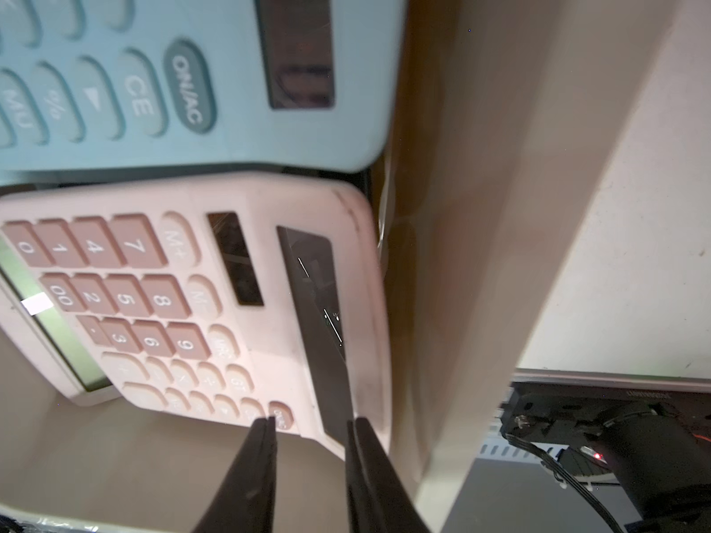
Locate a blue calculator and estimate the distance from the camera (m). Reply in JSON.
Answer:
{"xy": [89, 92], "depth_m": 0.071}

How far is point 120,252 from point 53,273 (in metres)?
0.039

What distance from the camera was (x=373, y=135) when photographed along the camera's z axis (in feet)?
0.237

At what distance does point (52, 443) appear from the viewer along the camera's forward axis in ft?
0.455

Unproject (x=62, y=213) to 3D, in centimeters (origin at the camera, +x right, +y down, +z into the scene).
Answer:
(-10.4, -1.8, 9.3)

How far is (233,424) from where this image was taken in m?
0.157

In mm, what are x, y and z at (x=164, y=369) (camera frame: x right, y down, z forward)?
(-91, 46, 131)

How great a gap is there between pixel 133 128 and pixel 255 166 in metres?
0.035

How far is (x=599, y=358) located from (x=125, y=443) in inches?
14.05

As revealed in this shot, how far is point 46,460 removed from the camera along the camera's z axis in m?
0.134

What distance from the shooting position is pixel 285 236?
0.089m

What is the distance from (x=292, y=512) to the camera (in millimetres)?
132

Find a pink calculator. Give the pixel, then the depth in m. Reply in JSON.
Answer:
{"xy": [189, 296], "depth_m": 0.105}

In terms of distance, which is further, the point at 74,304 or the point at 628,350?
the point at 628,350

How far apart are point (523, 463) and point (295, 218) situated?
400 millimetres

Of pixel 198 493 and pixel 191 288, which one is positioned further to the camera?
pixel 198 493

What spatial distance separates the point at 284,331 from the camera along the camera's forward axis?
111 mm

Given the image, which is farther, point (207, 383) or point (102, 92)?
point (207, 383)

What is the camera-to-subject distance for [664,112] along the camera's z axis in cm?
18.0
